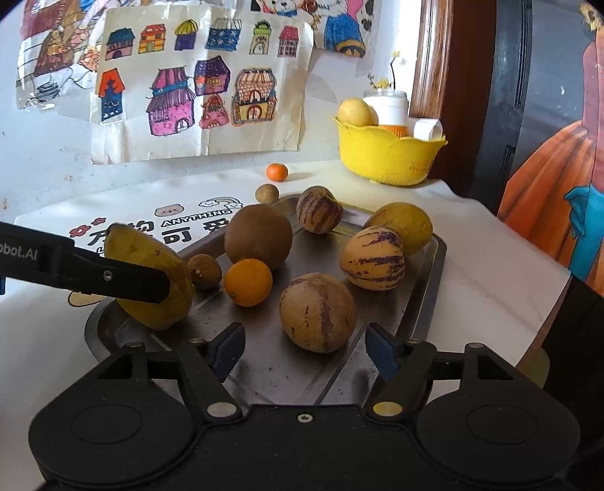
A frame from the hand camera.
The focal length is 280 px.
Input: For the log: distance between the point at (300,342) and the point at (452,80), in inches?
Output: Straight line: 22.4 inches.
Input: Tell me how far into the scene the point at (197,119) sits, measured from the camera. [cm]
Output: The depth is 38.7 centimeters.
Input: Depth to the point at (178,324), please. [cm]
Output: 17.8 centimeters from the camera.
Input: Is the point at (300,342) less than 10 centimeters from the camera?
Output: Nope.
